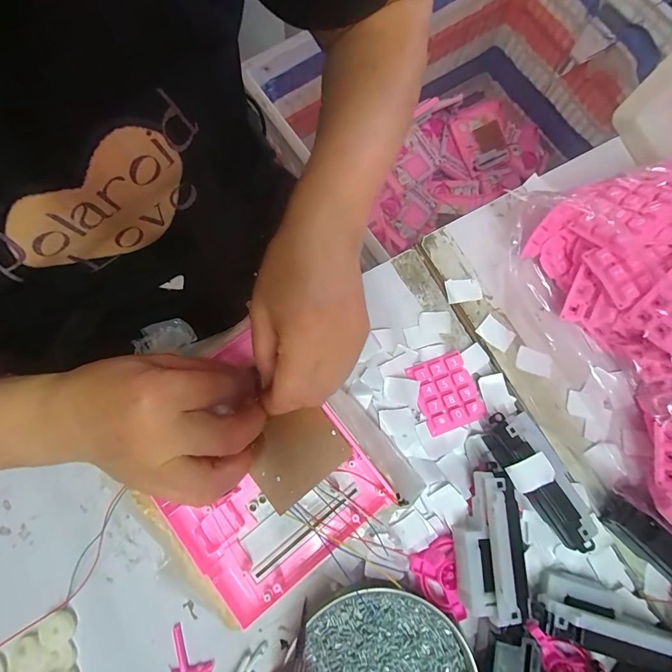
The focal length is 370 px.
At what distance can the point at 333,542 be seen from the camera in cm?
25.0

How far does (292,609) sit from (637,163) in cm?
51.4

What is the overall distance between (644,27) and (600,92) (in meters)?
0.142

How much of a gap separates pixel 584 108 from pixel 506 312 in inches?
39.51

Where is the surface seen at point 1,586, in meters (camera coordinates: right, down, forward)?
(-0.254, 0.190, 0.279)

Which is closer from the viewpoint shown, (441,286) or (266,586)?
(266,586)

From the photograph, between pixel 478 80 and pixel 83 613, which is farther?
pixel 478 80

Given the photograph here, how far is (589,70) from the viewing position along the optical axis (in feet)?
2.995

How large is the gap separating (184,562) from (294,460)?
0.097 meters

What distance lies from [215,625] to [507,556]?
22.1 centimetres

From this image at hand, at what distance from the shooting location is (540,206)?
30.9 cm

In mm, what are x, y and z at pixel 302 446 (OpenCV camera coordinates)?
(-25, 82, 272)

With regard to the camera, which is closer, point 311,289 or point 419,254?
point 311,289

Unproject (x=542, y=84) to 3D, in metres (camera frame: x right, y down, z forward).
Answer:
(0.580, -0.707, 1.033)

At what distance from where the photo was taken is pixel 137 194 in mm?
215

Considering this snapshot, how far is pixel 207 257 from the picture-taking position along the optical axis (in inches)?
16.71

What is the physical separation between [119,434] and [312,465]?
0.420 ft

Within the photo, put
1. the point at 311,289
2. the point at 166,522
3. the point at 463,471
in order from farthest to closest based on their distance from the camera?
the point at 463,471 → the point at 166,522 → the point at 311,289

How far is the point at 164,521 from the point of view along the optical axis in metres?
0.252

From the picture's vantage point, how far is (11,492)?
0.291 m

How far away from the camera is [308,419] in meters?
0.279

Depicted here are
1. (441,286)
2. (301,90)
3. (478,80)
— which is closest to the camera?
(441,286)

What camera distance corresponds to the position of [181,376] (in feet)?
0.700
